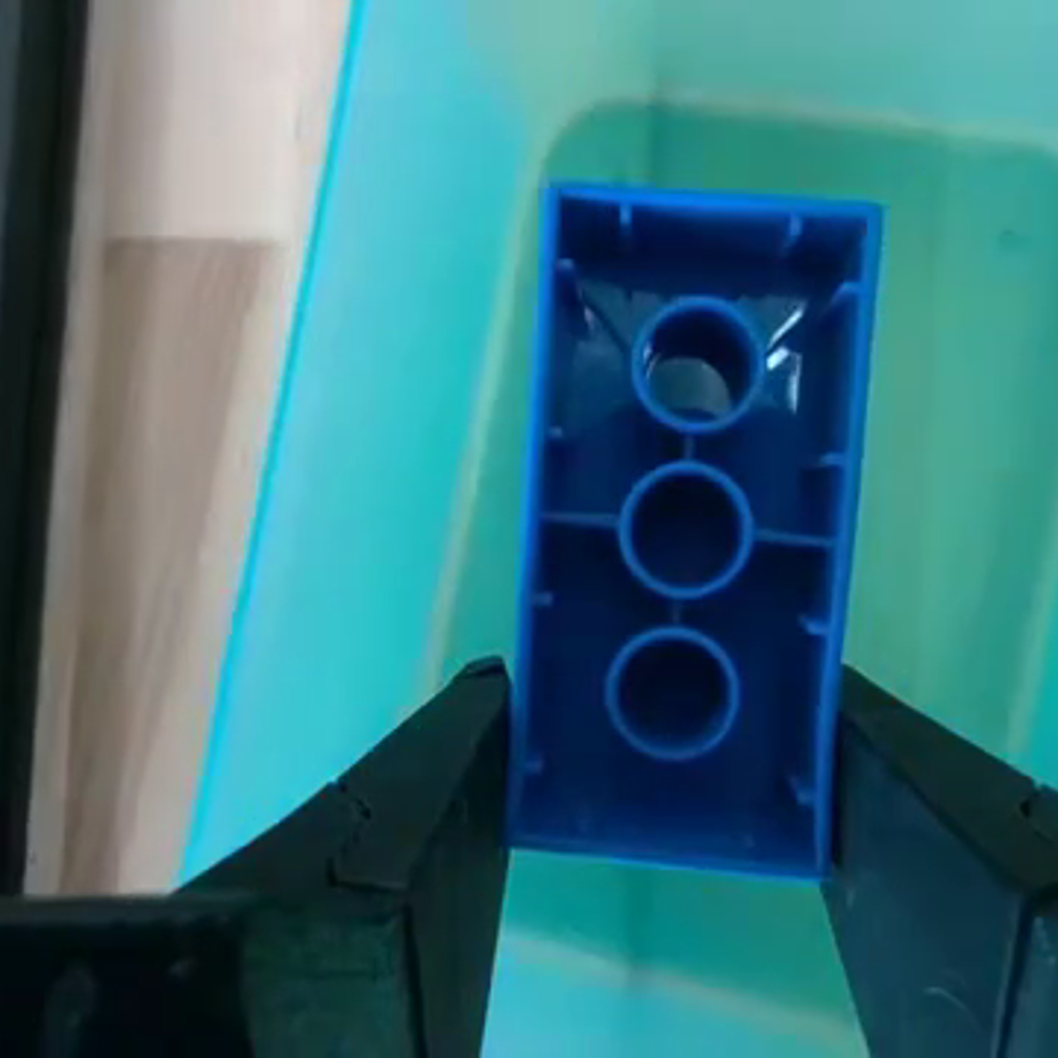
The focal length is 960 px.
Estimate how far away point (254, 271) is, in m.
0.20
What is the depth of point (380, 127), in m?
0.19
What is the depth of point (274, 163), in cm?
19.8
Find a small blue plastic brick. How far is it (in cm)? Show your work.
Pixel: (609, 777)
Edge pixels: (663, 862), (714, 194)
Span in pixels = sqrt((714 - 663)^2 + (862 - 194)^2) = 670 px
Real span ≈ 6.3 cm
Distance = focal length * real span / span in pixels = 960 * 6.3 / 670 = 9.0 cm
